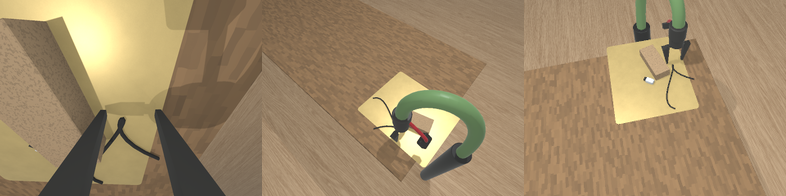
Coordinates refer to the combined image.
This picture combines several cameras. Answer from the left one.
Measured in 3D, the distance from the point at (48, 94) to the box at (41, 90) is 0.006 m.
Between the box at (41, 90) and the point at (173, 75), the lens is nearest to the box at (41, 90).
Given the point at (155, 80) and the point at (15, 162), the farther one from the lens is the point at (15, 162).
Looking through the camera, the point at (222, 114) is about 0.159 m away.
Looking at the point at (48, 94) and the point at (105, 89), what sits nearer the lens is the point at (48, 94).
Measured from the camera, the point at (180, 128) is 0.175 m away.
